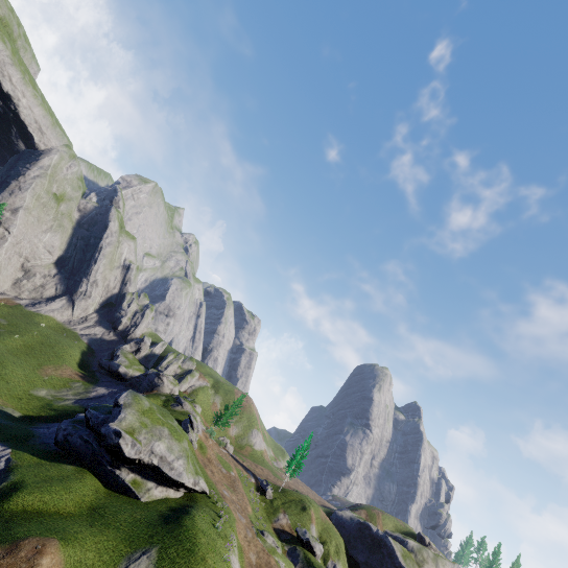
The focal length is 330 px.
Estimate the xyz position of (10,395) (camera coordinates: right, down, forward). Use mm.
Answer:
(-35709, 14443, 43945)

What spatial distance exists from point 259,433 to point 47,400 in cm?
4297

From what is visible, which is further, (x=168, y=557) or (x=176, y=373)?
(x=176, y=373)

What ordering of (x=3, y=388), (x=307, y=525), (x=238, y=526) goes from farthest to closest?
(x=307, y=525), (x=3, y=388), (x=238, y=526)

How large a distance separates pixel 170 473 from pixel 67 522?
9621 mm

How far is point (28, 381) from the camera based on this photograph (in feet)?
160

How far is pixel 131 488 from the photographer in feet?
101

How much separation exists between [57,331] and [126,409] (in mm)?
45173

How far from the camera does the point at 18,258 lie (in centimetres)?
7033

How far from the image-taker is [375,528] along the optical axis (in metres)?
57.5

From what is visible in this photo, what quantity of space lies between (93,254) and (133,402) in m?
57.0

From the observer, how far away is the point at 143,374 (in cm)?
5895

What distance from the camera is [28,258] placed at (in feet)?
238

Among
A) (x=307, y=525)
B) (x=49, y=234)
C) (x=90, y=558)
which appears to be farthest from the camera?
(x=49, y=234)

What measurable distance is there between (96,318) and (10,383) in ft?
102

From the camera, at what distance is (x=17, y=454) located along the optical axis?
2941 centimetres

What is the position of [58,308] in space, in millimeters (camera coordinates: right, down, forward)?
(-48163, 5120, 71560)

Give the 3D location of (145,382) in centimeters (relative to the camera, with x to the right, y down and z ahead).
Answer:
(-2359, 1667, 5712)

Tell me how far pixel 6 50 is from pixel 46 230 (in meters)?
39.1

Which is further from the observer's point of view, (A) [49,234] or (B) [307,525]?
(A) [49,234]

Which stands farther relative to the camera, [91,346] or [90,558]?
[91,346]

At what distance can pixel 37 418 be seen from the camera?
43077 millimetres

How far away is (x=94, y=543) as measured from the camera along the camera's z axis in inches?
926
